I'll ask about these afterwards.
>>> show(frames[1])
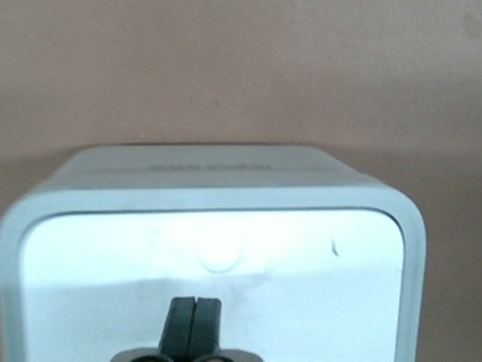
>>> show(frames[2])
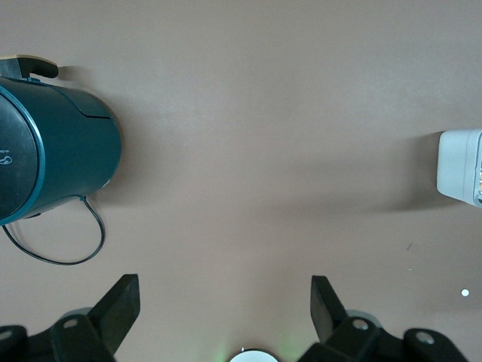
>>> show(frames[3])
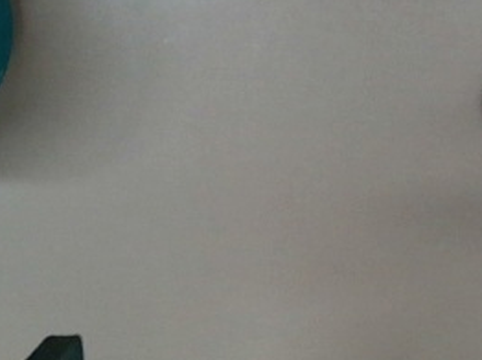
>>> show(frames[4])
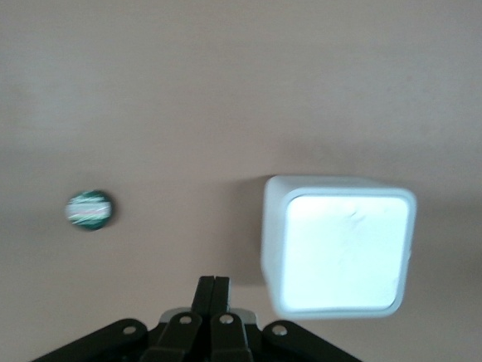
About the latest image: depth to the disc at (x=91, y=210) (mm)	407
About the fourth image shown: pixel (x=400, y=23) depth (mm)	424
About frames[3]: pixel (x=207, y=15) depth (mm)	643
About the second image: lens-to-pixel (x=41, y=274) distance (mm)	696
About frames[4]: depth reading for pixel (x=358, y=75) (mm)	431
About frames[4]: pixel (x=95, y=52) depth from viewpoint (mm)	393
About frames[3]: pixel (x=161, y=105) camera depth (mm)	667
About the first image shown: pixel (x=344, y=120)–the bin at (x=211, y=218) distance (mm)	146
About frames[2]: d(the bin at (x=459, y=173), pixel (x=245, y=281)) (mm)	508
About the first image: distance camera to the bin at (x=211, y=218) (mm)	171
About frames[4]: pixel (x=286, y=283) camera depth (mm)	342
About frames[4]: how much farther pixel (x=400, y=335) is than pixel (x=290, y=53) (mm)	92
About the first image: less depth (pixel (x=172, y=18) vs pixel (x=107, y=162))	pixel (x=107, y=162)
